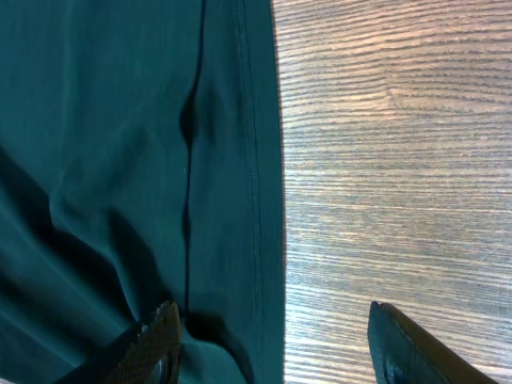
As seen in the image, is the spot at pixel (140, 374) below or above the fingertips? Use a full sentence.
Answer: The spot at pixel (140, 374) appears below the fingertips in the image.
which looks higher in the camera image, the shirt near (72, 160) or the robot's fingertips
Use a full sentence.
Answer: The shirt near (72, 160) is higher in the camera image.
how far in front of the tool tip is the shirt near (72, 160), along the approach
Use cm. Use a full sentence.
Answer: The approach-axis offset between the TCP and the shirt near (72, 160) is 14.8cm.
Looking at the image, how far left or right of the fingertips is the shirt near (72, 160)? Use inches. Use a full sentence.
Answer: The horizontal offset in the image from the tool tip to the shirt near (72, 160) is 5.7in to the left.
